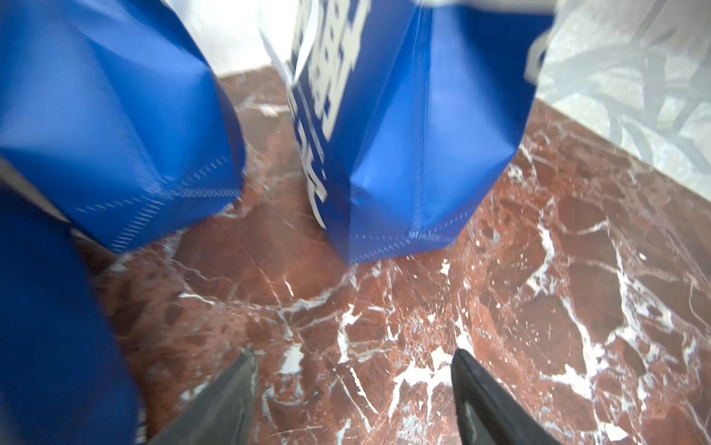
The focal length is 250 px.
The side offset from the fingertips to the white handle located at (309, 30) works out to 0.03 m to the left.
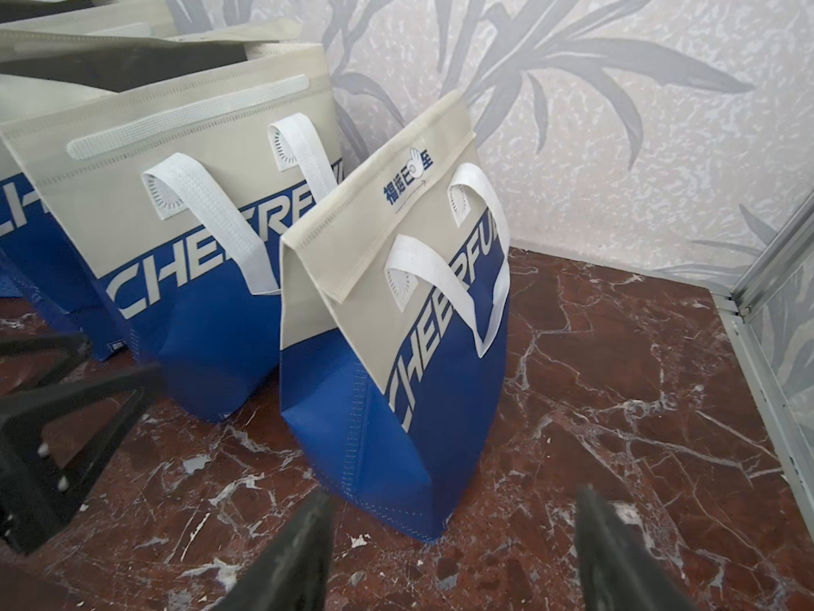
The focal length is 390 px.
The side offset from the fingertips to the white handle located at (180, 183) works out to 0.17 m to the left.
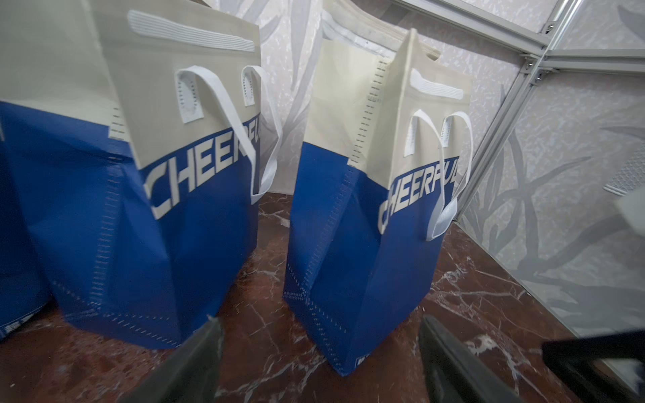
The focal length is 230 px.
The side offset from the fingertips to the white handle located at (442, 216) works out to 0.11 m to the right.
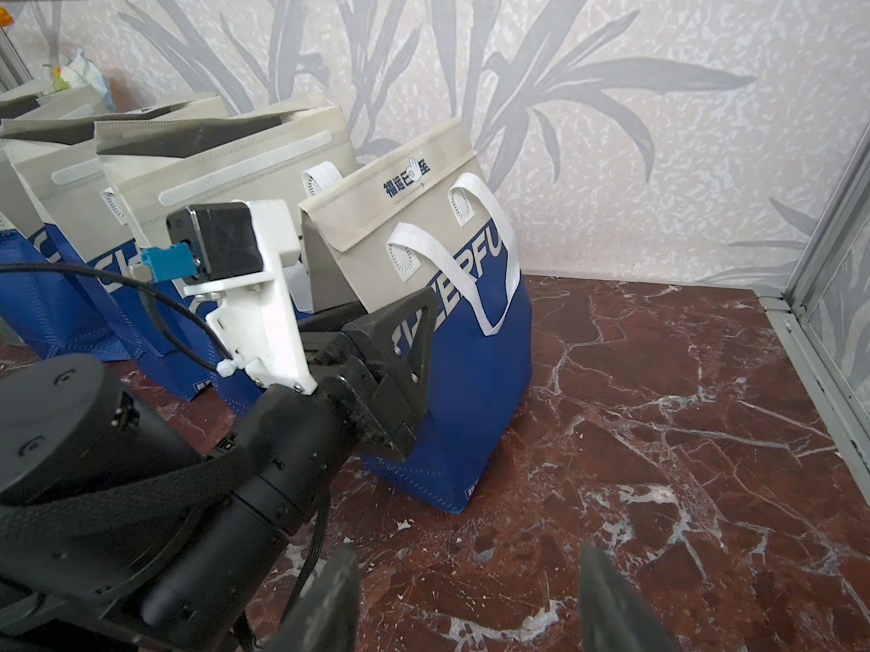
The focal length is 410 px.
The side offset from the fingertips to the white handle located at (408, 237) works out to 0.04 m to the left.
